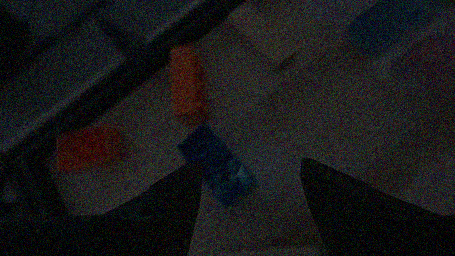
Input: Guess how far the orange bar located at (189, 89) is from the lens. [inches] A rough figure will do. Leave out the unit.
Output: 8
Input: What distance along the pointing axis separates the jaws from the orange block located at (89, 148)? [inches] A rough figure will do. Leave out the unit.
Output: 4
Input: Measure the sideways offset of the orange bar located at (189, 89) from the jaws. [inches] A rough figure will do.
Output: left: 2
